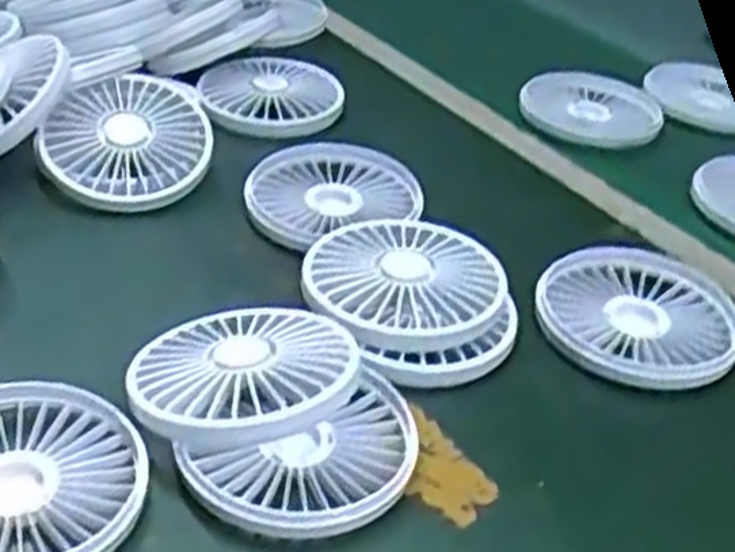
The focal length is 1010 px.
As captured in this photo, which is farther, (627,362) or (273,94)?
(273,94)

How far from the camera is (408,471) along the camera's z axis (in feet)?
1.213

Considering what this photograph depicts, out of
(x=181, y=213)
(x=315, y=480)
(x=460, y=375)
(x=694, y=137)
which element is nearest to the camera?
(x=315, y=480)

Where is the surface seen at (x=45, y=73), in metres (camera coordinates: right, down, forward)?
(-0.172, -0.108, 0.532)

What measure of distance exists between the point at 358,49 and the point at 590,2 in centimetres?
40.3

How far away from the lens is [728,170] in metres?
0.608

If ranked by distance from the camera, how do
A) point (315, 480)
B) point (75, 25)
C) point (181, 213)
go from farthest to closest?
point (75, 25) → point (181, 213) → point (315, 480)

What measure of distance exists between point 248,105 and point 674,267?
0.865ft

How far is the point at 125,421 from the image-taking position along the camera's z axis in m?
0.371

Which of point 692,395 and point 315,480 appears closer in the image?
point 315,480

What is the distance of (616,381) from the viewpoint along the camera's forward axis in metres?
0.439

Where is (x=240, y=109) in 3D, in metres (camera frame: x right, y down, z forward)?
(-0.076, -0.099, 0.600)

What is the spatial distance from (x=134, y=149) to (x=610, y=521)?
0.302m

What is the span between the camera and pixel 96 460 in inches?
14.15

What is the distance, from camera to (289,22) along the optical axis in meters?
0.692

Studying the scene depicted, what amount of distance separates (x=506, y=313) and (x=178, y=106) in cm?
21.9

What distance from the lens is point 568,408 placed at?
0.425 metres

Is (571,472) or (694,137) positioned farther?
(694,137)

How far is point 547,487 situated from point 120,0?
41.6 cm

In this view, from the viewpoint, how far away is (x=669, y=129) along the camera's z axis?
0.659 meters

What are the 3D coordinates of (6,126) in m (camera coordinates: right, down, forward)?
(-0.182, -0.075, 0.500)

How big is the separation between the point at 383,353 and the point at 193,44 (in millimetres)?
282

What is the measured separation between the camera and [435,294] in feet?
1.446
